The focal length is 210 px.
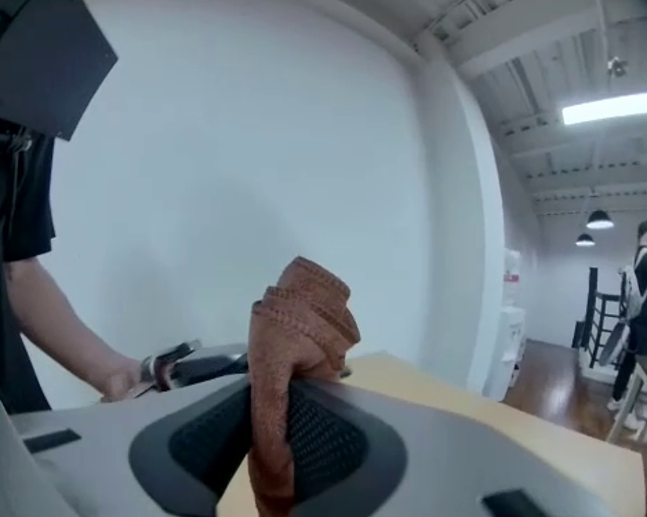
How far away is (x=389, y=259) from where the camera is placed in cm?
92.8

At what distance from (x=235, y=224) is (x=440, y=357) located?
1.309m

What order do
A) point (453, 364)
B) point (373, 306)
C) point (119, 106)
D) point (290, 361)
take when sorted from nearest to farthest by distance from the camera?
1. point (290, 361)
2. point (119, 106)
3. point (373, 306)
4. point (453, 364)

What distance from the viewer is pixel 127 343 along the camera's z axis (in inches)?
14.77

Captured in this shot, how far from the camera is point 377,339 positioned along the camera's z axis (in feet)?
2.917

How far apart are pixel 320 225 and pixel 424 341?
918 millimetres

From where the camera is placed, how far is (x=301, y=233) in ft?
2.218

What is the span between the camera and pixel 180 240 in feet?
1.531

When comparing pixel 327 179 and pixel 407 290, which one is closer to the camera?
pixel 327 179

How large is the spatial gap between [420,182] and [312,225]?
75.7cm

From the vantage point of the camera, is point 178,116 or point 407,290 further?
point 407,290

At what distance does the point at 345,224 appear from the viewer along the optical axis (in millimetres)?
785

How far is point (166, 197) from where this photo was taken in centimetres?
44.5

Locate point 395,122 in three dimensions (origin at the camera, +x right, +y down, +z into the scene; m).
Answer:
(0.408, -0.724, 1.016)

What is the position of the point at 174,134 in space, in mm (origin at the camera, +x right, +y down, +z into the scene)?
(-411, -373, 452)

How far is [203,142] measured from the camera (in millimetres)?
500

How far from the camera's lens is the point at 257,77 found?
1.959 feet

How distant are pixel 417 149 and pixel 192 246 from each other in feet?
4.067

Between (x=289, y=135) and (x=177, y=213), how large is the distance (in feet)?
1.496

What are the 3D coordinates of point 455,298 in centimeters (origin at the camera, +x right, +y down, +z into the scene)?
(75.1, 21.4, 110.7)

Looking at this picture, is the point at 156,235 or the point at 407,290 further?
the point at 407,290

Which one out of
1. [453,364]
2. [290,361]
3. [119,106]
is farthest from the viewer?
[453,364]

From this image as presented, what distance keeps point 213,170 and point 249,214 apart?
169 mm
